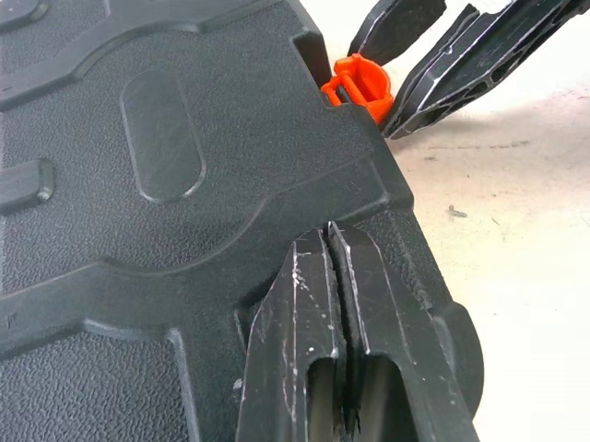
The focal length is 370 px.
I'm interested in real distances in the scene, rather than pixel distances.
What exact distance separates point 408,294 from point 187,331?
2.04 inches

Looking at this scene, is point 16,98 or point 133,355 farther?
point 16,98

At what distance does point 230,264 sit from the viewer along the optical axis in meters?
0.092

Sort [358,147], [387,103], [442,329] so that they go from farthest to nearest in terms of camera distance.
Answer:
[387,103]
[358,147]
[442,329]

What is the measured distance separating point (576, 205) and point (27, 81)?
0.204 m

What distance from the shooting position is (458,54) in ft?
0.403

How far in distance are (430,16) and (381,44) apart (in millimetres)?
24

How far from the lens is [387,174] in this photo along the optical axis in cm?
10.0

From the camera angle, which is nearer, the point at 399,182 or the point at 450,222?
the point at 399,182

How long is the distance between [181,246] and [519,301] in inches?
4.26

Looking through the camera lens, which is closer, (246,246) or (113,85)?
(246,246)

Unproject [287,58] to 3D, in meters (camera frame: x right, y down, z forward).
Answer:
(-0.003, -0.055, 0.121)

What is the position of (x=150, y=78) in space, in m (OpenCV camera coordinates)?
(-0.050, -0.049, 0.124)

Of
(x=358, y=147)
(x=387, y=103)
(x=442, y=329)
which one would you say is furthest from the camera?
(x=387, y=103)

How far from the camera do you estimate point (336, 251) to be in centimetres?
8.3

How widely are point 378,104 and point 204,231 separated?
0.078 meters

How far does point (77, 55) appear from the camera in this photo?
0.432ft

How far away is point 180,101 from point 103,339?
7.5 centimetres

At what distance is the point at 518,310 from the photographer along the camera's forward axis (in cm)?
11.7

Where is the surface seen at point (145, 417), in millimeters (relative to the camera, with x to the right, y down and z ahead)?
(-33, 43, 79)

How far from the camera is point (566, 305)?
4.58 inches

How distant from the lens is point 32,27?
0.146 meters

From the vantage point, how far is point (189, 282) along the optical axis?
0.091 m
